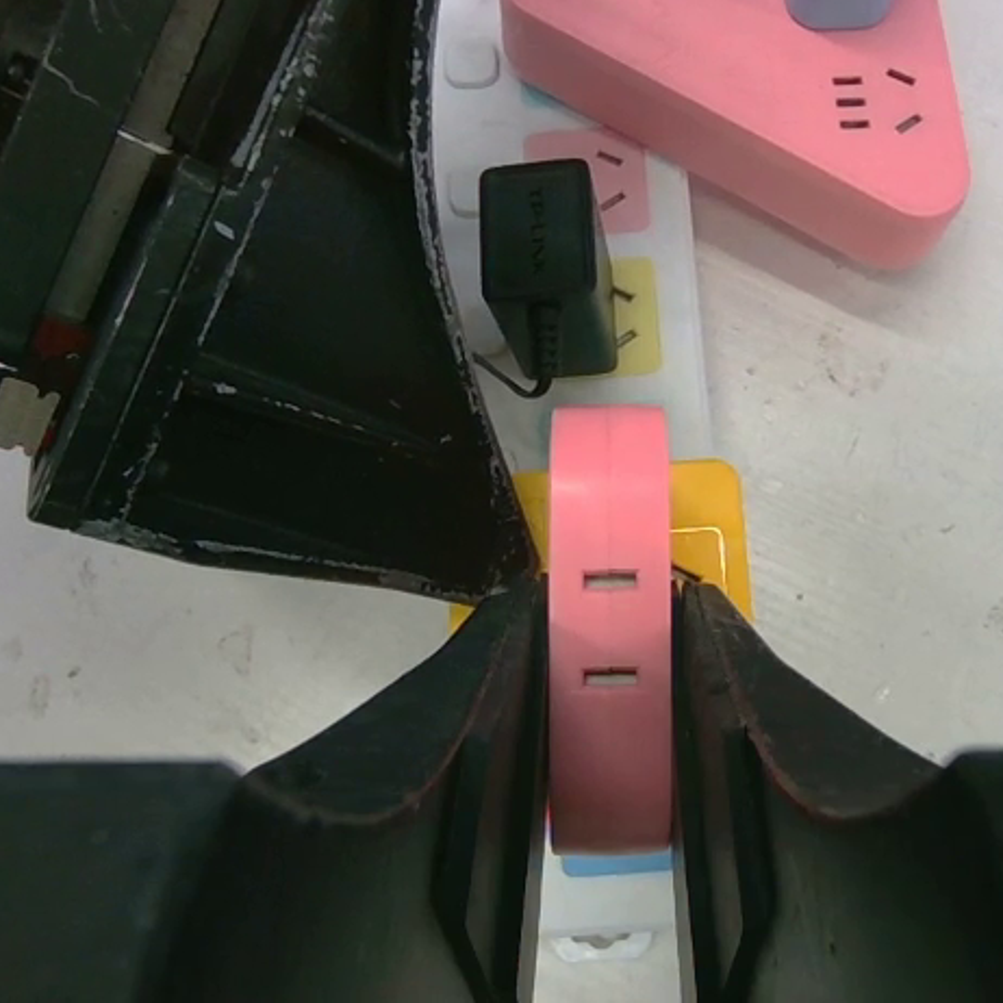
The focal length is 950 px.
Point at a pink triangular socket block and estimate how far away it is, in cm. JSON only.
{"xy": [808, 118], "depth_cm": 24.5}
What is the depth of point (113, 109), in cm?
11.4
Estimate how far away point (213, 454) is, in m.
0.134
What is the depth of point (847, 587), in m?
0.270
